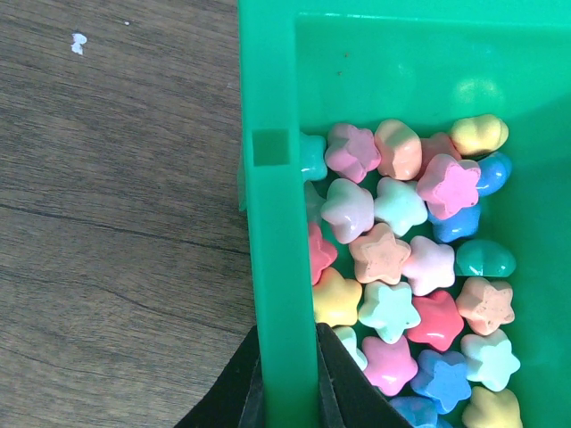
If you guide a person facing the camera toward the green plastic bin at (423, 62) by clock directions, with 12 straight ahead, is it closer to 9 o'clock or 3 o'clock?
9 o'clock

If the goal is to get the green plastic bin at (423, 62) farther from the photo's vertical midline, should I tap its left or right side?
left

